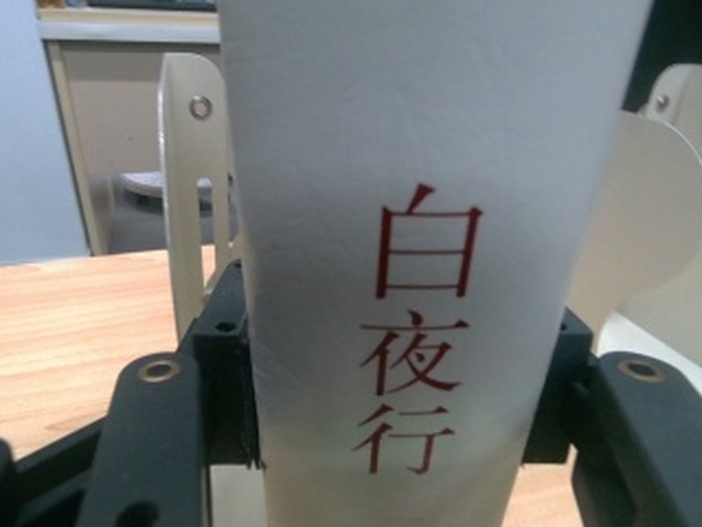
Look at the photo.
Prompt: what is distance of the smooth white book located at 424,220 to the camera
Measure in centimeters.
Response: 5.4

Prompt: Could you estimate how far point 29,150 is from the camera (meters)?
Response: 1.148

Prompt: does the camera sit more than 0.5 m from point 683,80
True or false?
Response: False

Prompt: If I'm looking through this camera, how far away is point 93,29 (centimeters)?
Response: 111.3

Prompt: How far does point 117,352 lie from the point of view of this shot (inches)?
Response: 10.9

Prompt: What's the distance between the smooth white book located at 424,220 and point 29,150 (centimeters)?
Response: 139.8

